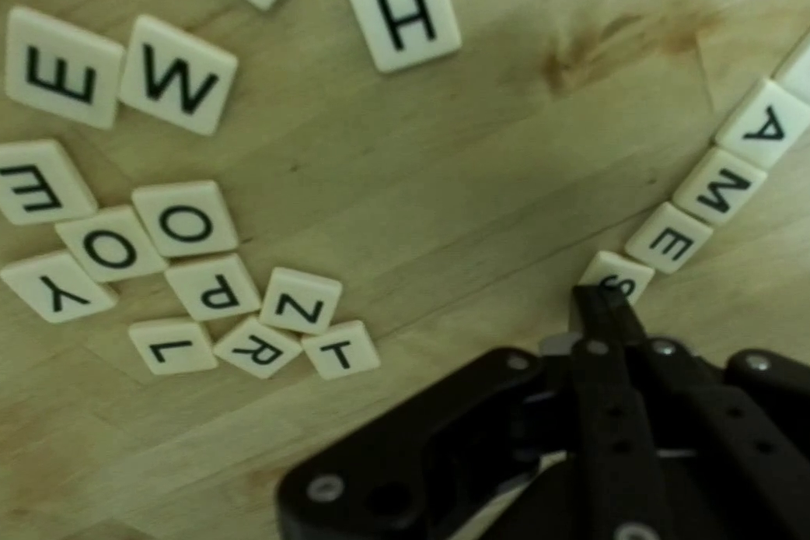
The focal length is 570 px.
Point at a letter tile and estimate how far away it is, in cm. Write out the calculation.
Pixel: (211, 282)
Endpoints: (177, 295), (251, 280)
Span in pixels = sqrt((251 - 177)^2 + (295 - 280)^2) = 76 px
Physical span ≈ 2.0 cm
Depth = focal length * physical span / span in pixels = 570 * 2.0 / 76 = 15.0 cm
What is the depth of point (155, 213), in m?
0.13
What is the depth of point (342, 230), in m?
0.15
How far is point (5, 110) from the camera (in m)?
0.12
